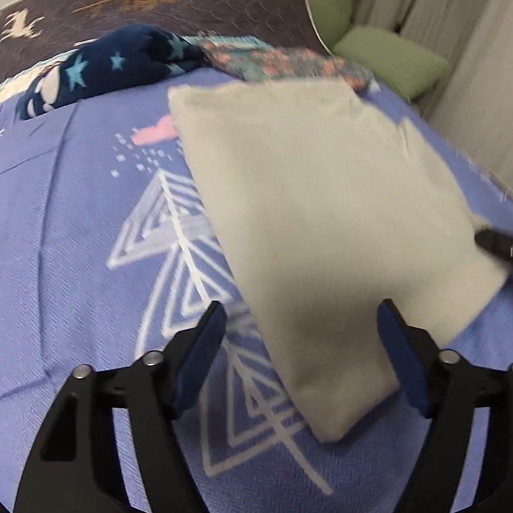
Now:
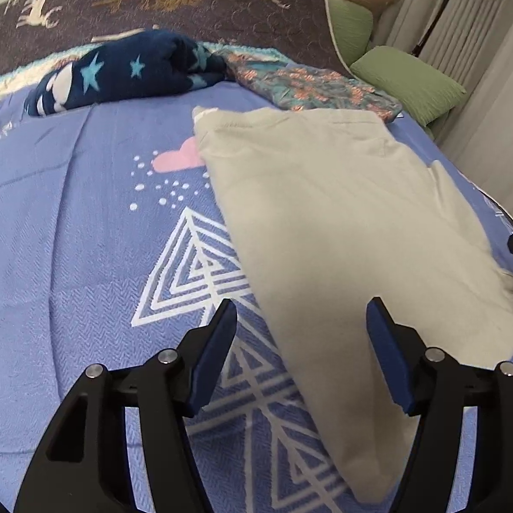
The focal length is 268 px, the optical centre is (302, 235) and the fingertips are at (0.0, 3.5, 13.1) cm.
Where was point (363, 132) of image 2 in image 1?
[329, 96]
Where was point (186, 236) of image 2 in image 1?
[158, 191]
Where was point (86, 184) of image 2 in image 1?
[73, 161]
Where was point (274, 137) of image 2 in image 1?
[243, 107]
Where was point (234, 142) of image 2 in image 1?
[205, 115]
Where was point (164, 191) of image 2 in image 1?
[141, 159]
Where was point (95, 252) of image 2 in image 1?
[79, 212]
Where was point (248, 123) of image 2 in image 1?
[218, 96]
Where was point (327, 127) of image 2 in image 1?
[294, 94]
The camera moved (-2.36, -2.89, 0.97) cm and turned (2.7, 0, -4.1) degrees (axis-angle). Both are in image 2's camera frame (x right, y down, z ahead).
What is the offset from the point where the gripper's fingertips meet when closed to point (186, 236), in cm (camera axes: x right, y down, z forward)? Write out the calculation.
Same point in image 1: (158, 191)
Lens distortion: too large to triangulate
Depth ≈ 14.7 cm
Right of the camera ≈ -6.8 cm
Down from the camera ≈ 0.1 cm
From the fingertips = (right, down, depth) - fingertips = (-6.8, 0.1, 14.7) - (0.0, 3.5, 13.1) = (-6.8, -3.4, 1.6) cm
Would the fingertips close on that exact spot? no
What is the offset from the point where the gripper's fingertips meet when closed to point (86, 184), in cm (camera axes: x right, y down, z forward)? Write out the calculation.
Same point in image 1: (73, 161)
Lens distortion: too large to triangulate
Depth ≈ 14.4 cm
Right of the camera ≈ -15.7 cm
Down from the camera ≈ -3.7 cm
From the fingertips = (right, down, depth) - fingertips = (-15.7, -3.7, 14.4) - (0.0, 3.5, 13.1) = (-15.7, -7.2, 1.3) cm
Would the fingertips close on that exact spot? no
